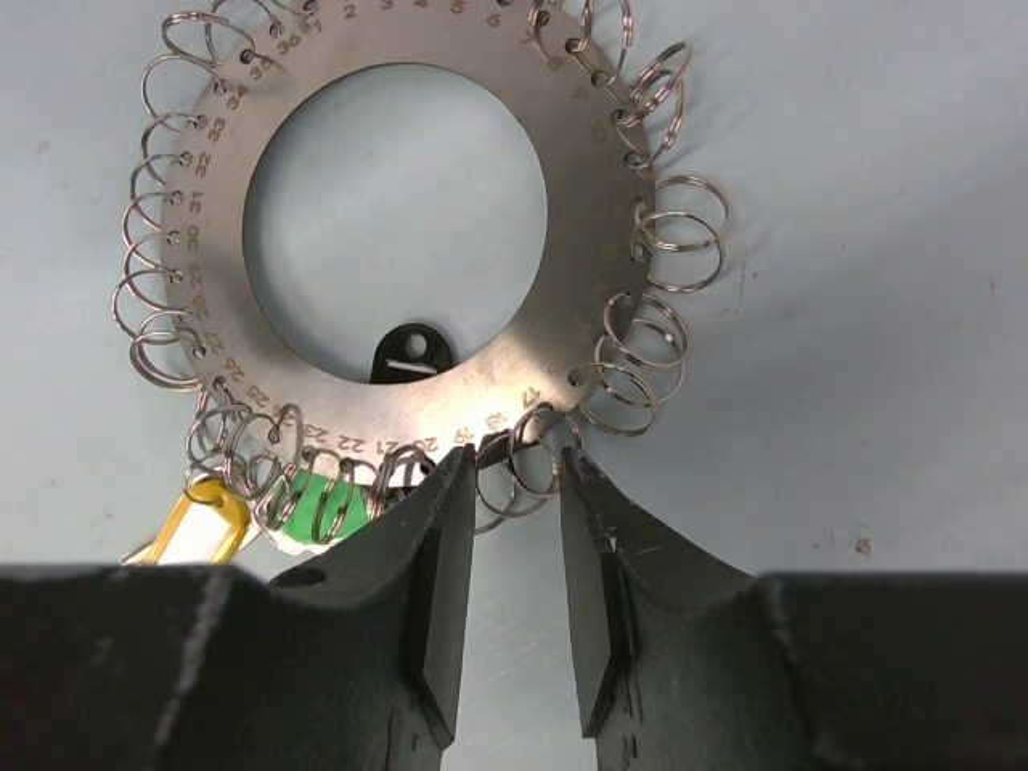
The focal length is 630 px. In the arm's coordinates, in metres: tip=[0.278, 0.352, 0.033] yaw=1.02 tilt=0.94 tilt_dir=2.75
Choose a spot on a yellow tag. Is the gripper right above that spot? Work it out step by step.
Yellow tag: at (204, 534)
Spot straight below the gripper: (535, 454)
Gap right in the picture ≈ -0.101 m
Gap up in the picture ≈ -0.025 m
Picture right, in the arm's axes = (cos(yaw), sin(yaw)) = (cos(1.02), sin(1.02)) = (0.523, 0.852)
Picture up, in the arm's axes = (-sin(yaw), cos(yaw)) = (-0.852, 0.523)
Move = gap right · picture right + gap up · picture up = -0.101 · (0.523, 0.852) + (-0.025) · (-0.852, 0.523) = (-0.032, -0.099) m
Goal = tip + move = (0.278, 0.352) + (-0.032, -0.099) = (0.246, 0.253) m
Distance to move = √((-0.032)² + (-0.099)²) = 0.104 m
Lined up (within 0.02 m)? 0.104 ≥ 0.02, so no
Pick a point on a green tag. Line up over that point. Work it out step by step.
Green tag: at (297, 529)
Spot straight below the gripper: (535, 454)
Gap right in the picture ≈ -0.069 m
Gap up in the picture ≈ -0.023 m
Picture right, in the arm's axes = (cos(yaw), sin(yaw)) = (cos(1.02), sin(1.02)) = (0.523, 0.852)
Picture up, in the arm's axes = (-sin(yaw), cos(yaw)) = (-0.852, 0.523)
Move = gap right · picture right + gap up · picture up = -0.069 · (0.523, 0.852) + (-0.023) · (-0.852, 0.523) = (-0.016, -0.071) m
Goal = tip + move = (0.278, 0.352) + (-0.016, -0.071) = (0.262, 0.281) m
Distance to move = √((-0.016)² + (-0.071)²) = 0.073 m
Lined up to begin with (within 0.02 m)? 0.073 ≥ 0.02, so no
